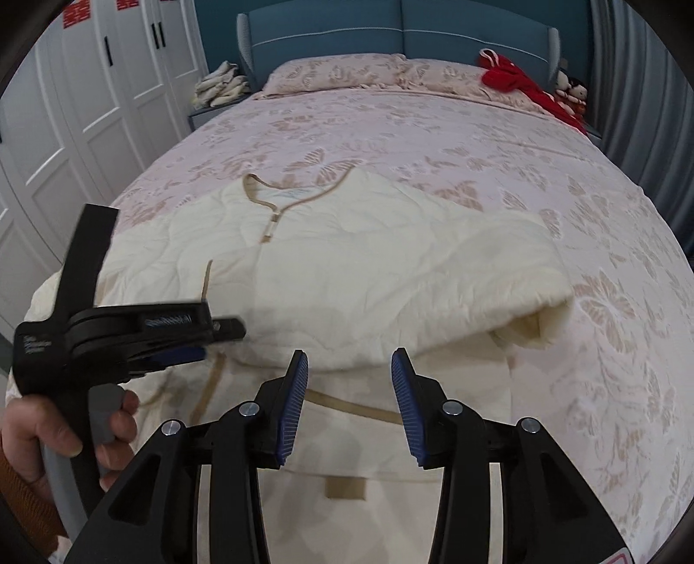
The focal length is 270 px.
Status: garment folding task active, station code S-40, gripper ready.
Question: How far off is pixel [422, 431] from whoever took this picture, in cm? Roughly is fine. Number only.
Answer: 7

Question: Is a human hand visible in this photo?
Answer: Yes, a human hand is visible at the left side of the photo.

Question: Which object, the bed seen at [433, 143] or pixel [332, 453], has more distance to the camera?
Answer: bed seen at [433, 143]

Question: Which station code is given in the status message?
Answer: The station code given is S-40.

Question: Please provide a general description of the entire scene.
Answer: The photo shows a bedroom in which a cream garment with tan trim is laid out on a bed with a pale pink patterned cover. Black gripper jaws extend from the bottom edge, and a hand holds a black and grey device at the left. White cupboards, a blue headboard and grey-blue curtains are visible in the background.

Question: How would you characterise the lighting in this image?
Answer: Rather dim and muted.

